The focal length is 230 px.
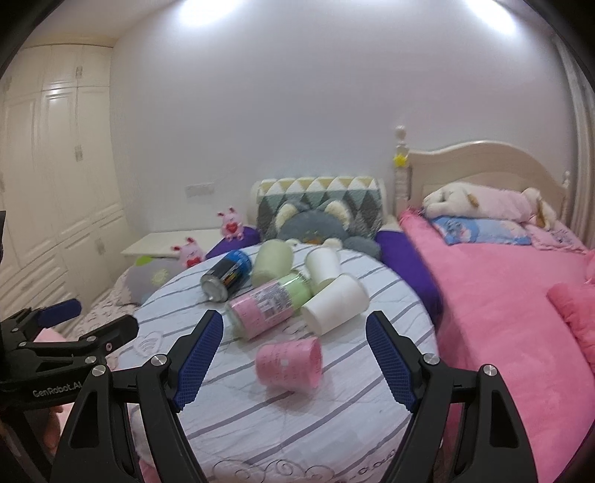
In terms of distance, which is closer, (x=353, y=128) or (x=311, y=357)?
(x=311, y=357)

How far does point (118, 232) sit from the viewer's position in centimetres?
157.8

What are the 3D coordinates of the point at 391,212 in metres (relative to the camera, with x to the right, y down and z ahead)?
(0.565, -0.245, 1.240)

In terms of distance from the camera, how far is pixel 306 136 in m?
1.157

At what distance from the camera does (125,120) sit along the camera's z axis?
4.013 ft

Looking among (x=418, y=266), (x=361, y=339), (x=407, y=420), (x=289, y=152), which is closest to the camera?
(x=407, y=420)

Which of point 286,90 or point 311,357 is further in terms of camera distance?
point 286,90

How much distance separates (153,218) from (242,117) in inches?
42.75

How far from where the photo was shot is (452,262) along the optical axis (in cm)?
71.4

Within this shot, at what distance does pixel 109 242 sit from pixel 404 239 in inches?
83.90

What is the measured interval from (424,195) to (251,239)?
99.4 centimetres

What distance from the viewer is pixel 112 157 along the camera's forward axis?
137.6 cm

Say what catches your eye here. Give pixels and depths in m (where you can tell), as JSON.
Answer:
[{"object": "pink bed", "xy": [502, 308]}, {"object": "blue can", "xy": [227, 275], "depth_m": 0.409}, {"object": "round striped table", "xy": [283, 420], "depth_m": 0.203}, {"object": "pale green cup", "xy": [272, 262], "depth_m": 0.426}, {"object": "pink-labelled green jar", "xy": [266, 308], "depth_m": 0.317}, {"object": "pink cup", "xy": [289, 366], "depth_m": 0.219}]

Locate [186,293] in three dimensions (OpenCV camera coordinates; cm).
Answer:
(-22.6, 8.2, 44.3)

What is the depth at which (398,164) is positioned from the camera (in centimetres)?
106.9

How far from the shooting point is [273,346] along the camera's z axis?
24.6 centimetres

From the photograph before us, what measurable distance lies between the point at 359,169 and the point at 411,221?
408 millimetres

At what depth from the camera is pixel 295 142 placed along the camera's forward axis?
118.6 centimetres
